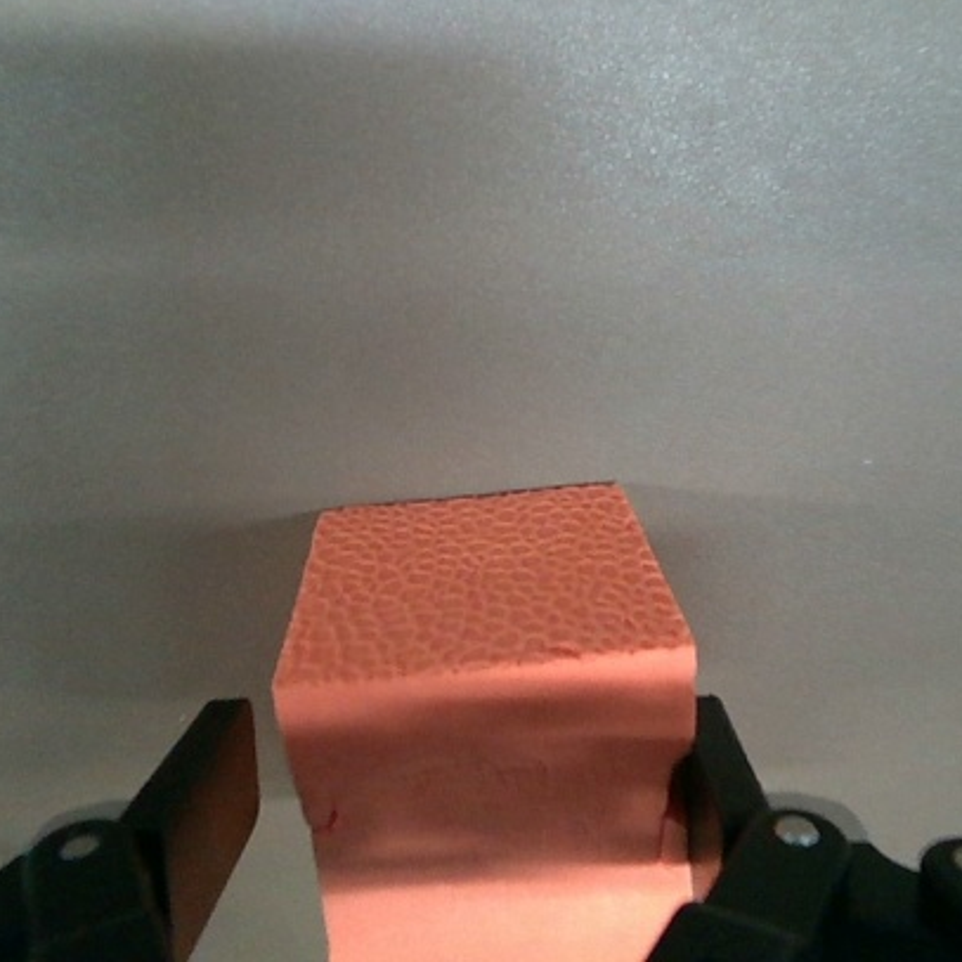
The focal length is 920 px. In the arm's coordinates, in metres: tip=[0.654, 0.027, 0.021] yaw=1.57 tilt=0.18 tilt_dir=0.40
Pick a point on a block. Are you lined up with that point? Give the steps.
Block: pixel (485, 672)
Where the gripper would land: (465, 731)
Offset right in the picture ≈ 0.003 m
Offset up in the picture ≈ 0.029 m
Picture right, in the arm's axes = (cos(yaw), sin(yaw)) = (cos(1.57), sin(1.57)) = (0.001, 1.000)
Picture up, in the arm's axes = (-sin(yaw), cos(yaw)) = (-1.000, 0.001)
Move = offset right × picture right + offset up × picture up = 0.003 × (0.001, 1.000) + 0.029 × (-1.000, 0.001) = (-0.029, 0.003) m
New position = tip + move = (0.654, 0.027) + (-0.029, 0.003) = (0.625, 0.030) m
Length of the move = √((-0.029)² + 0.003²) = 0.029 m
Lined up (within 0.02 m)? 0.029 ≥ 0.02, so no
